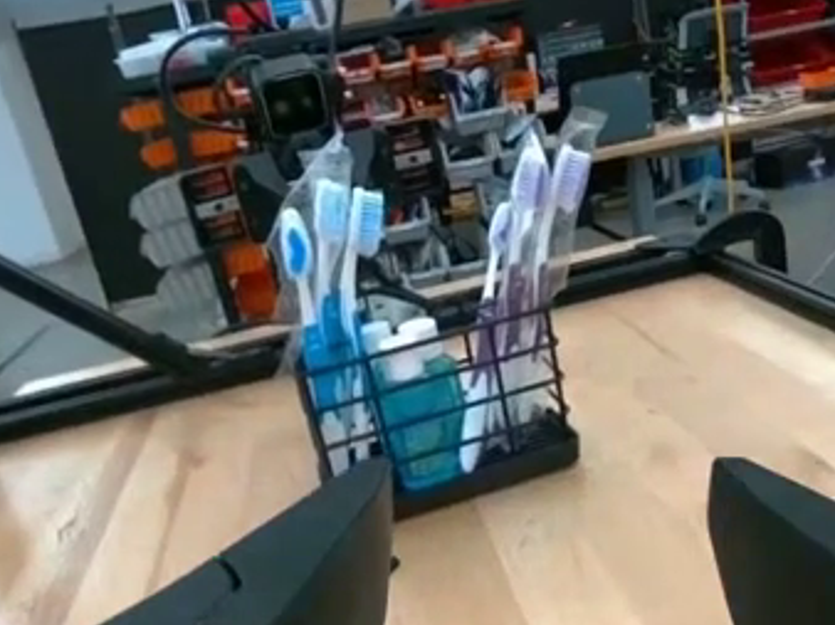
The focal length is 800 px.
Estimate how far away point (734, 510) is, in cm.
9.7
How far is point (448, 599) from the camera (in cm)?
38.8
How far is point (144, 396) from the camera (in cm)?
72.7
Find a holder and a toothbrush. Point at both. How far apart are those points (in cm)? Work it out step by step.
Holder: at (532, 445), depth ≈ 48.3 cm
Toothbrush: at (478, 406), depth ≈ 46.3 cm
Gap across the image ≈ 4.2 cm
Depth gap = 48.3 − 46.3 = 2.0 cm
Distance = √(gap across the image² + depth gap²) = √(4.2² + 2.0²) = 4.7 cm
